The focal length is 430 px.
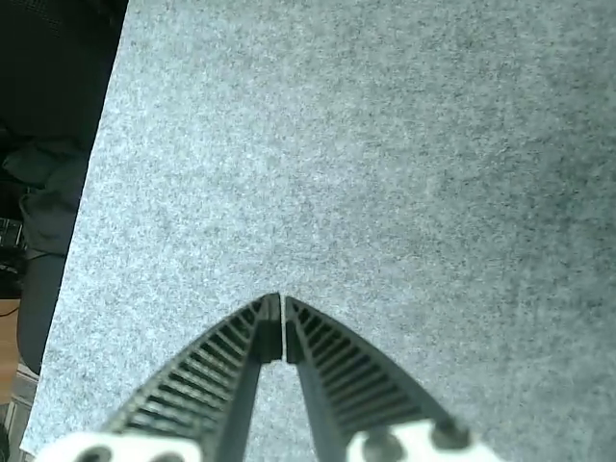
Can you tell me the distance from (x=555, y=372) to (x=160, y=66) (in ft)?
1.28

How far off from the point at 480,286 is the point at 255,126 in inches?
8.25

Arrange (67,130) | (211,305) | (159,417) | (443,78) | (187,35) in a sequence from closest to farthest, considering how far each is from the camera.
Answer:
(159,417) → (443,78) → (211,305) → (187,35) → (67,130)

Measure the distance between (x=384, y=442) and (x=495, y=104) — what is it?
0.902ft

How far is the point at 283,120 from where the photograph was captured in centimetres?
34.7

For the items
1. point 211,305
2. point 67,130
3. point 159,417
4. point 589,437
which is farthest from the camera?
point 67,130

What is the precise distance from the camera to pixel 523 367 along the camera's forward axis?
0.27m

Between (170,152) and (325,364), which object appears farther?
(170,152)

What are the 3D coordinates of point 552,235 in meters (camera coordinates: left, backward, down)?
(-0.155, -0.273, 0.002)

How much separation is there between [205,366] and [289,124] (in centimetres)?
27.2

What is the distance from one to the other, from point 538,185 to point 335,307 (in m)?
0.16

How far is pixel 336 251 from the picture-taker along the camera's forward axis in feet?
1.05

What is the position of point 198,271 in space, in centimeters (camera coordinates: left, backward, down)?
(8.9, -35.8, 3.3)

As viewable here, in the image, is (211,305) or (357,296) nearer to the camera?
(357,296)

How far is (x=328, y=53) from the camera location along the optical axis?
33.9 cm

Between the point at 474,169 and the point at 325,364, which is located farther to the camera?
the point at 474,169

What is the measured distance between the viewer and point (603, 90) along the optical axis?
0.27 metres

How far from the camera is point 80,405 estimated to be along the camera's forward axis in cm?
38.4

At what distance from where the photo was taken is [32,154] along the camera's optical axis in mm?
744

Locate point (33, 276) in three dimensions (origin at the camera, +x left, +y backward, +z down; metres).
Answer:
(0.500, -0.799, 0.083)

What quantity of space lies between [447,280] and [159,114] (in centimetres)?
28.2

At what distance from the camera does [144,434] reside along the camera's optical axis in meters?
0.08

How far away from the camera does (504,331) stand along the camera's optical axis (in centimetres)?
27.8
